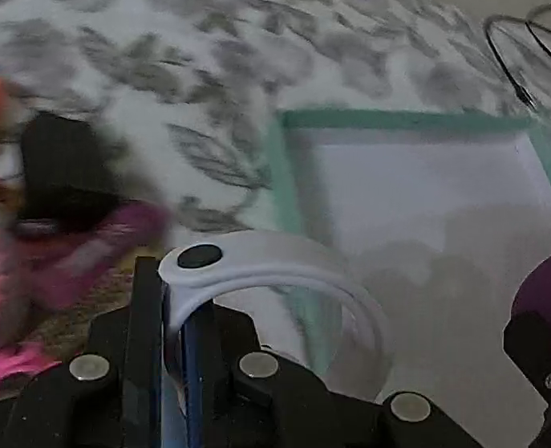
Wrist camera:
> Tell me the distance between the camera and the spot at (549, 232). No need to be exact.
13 inches
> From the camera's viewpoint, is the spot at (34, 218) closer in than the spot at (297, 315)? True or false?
True
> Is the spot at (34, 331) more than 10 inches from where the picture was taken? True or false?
False
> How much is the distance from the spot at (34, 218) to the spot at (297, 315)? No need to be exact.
5 inches
